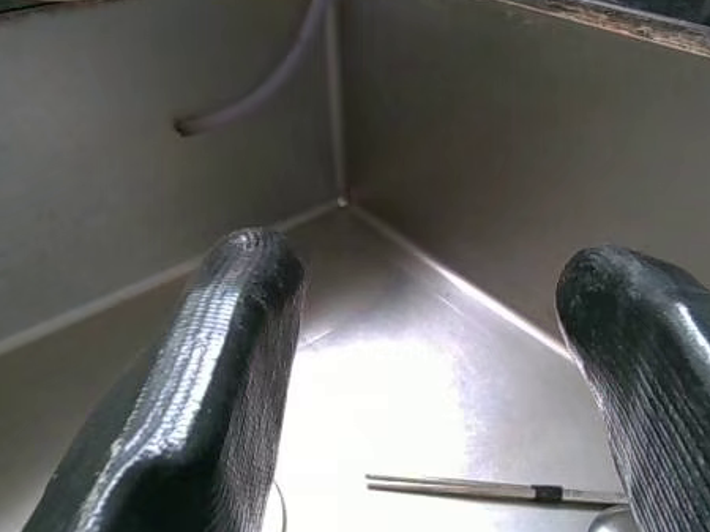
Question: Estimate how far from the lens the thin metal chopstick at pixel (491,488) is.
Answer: 14.8 in

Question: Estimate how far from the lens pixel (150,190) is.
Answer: 19.0 in

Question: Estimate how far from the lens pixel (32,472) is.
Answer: 15.8 in

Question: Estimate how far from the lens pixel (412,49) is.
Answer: 17.4 in

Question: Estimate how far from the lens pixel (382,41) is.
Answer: 18.2 in

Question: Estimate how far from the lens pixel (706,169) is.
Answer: 12.1 in

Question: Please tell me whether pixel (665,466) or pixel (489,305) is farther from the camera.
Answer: pixel (489,305)

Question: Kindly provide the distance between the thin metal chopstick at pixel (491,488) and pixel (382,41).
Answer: 12.4 in

